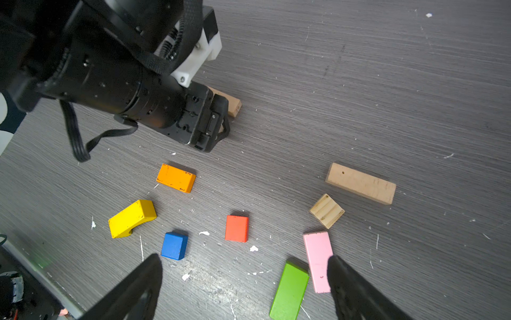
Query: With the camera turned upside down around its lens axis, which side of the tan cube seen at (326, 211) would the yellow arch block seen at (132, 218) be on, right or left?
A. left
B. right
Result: B
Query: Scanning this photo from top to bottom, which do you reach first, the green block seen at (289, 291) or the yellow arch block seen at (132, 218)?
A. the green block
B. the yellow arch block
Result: B
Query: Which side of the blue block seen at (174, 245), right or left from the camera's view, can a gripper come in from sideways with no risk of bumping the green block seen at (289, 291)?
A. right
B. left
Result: B
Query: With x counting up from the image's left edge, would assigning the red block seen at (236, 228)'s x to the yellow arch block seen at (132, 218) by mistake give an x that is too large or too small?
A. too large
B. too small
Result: A
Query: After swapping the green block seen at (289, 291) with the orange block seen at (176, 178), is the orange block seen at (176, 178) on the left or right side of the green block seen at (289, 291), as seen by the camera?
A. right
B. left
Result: A
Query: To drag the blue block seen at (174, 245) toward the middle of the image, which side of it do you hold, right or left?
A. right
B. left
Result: A
